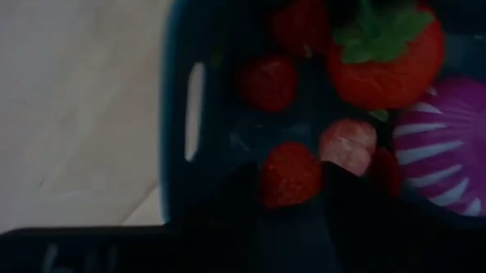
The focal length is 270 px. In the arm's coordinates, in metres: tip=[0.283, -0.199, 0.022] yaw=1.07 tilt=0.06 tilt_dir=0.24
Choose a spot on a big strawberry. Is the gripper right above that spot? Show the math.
Big strawberry: at (382, 49)
Going straight down, the gripper lands at: (289, 176)
Offset right in the image ≈ 0.025 m
Offset up in the image ≈ 0.052 m
Image right, in the arm's axes = (cos(yaw), sin(yaw)) = (cos(1.07), sin(1.07)) = (0.480, 0.877)
Image up, in the arm's axes = (-sin(yaw), cos(yaw)) = (-0.877, 0.480)
Move = offset right · image right + offset up · image up = 0.025 · (0.480, 0.877) + 0.052 · (-0.877, 0.480) = (-0.034, 0.047) m
Target = tip + move = (0.283, -0.199) + (-0.034, 0.047) = (0.249, -0.152) m
Distance to move = √((-0.034)² + 0.047²) = 0.058 m
Lined up (within 0.02 m)? 0.058 ≥ 0.02, so no
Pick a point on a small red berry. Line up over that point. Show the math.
Small red berry: at (289, 173)
Going straight down, the gripper lands at: (289, 176)
Offset right in the image ≈ -0.001 m
Offset up in the image ≈ 0.008 m
Image right, in the arm's axes = (cos(yaw), sin(yaw)) = (cos(1.07), sin(1.07)) = (0.480, 0.877)
Image up, in the arm's axes = (-sin(yaw), cos(yaw)) = (-0.877, 0.480)
Move = offset right · image right + offset up · image up = -0.001 · (0.480, 0.877) + 0.008 · (-0.877, 0.480) = (-0.007, 0.003) m
Target = tip + move = (0.283, -0.199) + (-0.007, 0.003) = (0.276, -0.196) m
Distance to move = √((-0.007)² + 0.003²) = 0.008 m
Already lined up (within 0.02 m)? 0.008 < 0.02, so yes
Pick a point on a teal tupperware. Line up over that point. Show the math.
Teal tupperware: at (185, 103)
Going straight down, the gripper lands at: (289, 176)
Offset right in the image ≈ -0.033 m
Offset up in the image ≈ 0.038 m
Image right, in the arm's axes = (cos(yaw), sin(yaw)) = (cos(1.07), sin(1.07)) = (0.480, 0.877)
Image up, in the arm's axes = (-sin(yaw), cos(yaw)) = (-0.877, 0.480)
Move = offset right · image right + offset up · image up = -0.033 · (0.480, 0.877) + 0.038 · (-0.877, 0.480) = (-0.049, -0.011) m
Target = tip + move = (0.283, -0.199) + (-0.049, -0.011) = (0.234, -0.210) m
Distance to move = √((-0.049)² + (-0.011)²) = 0.050 m
Already lined up (within 0.02 m)? 0.050 ≥ 0.02, so no
